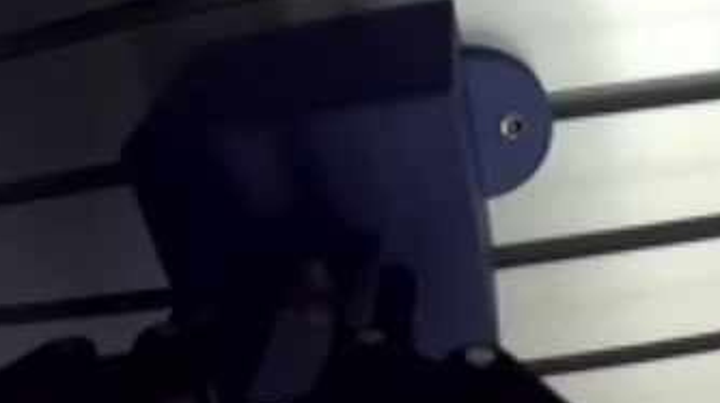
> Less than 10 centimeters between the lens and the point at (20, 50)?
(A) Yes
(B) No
(B)
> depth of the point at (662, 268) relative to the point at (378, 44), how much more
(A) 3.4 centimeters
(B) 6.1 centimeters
(B)
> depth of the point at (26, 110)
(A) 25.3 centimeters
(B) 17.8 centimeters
(A)
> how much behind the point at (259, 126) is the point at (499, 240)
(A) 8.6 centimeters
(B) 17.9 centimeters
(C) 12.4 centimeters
(A)
